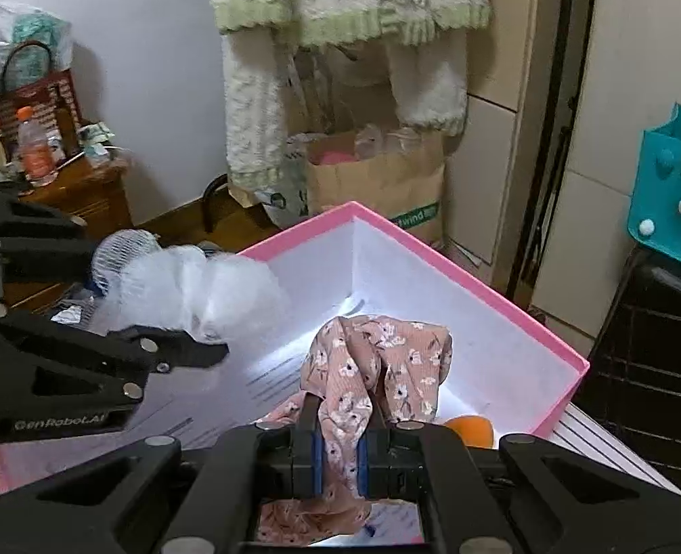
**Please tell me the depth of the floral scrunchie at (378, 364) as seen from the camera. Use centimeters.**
14.5cm

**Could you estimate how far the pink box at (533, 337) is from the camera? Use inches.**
10.6in

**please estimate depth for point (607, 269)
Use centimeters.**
95.0cm

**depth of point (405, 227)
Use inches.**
43.8in

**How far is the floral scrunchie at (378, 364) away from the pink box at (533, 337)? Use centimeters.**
15.8cm

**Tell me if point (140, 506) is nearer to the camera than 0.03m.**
no

